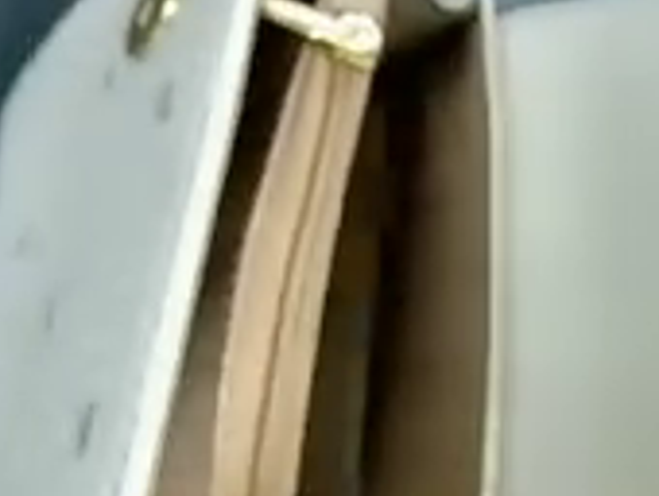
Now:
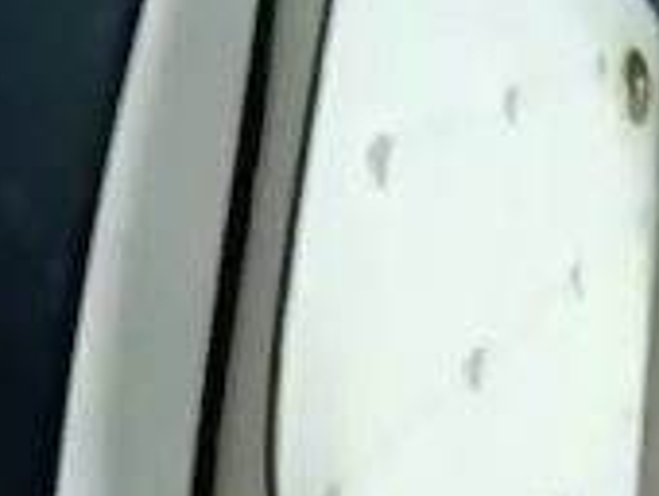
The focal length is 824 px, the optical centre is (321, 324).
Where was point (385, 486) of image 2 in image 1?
out of view
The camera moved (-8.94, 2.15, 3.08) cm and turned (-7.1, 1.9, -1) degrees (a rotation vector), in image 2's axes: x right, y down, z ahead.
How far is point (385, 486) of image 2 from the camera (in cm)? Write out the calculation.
In image 1: out of view, so can't triangulate
Depth by eye ≈ 11.3 cm
